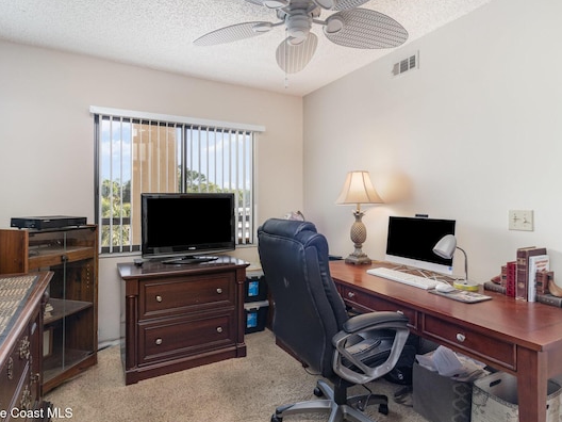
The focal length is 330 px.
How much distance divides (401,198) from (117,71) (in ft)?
8.68

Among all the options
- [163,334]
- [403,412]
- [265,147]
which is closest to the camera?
[403,412]

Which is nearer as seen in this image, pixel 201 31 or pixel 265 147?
pixel 201 31

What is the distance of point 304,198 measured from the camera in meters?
3.82

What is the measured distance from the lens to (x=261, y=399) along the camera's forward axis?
2144 mm

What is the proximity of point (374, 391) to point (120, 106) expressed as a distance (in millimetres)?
3016

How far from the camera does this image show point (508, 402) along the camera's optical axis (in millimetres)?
1700

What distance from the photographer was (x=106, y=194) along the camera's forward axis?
279 cm

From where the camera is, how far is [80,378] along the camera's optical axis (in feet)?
7.56

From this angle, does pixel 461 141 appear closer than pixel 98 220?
Yes

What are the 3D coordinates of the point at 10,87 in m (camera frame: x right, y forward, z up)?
(-2.07, 2.42, 0.94)

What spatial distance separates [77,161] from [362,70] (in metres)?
2.60

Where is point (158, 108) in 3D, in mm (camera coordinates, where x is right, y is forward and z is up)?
(-1145, 3004, 956)

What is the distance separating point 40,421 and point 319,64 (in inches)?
122

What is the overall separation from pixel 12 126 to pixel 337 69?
8.97 ft

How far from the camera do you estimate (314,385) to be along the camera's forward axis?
231 cm

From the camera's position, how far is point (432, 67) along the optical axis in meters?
2.41

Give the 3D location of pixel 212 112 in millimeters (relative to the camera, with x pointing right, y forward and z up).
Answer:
(-695, 3279, 993)

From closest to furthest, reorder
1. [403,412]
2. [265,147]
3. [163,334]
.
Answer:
[403,412], [163,334], [265,147]

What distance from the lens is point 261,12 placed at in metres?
2.08

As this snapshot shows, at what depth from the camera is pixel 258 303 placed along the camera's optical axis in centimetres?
320

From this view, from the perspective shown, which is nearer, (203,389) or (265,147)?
(203,389)

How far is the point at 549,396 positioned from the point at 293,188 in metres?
2.70
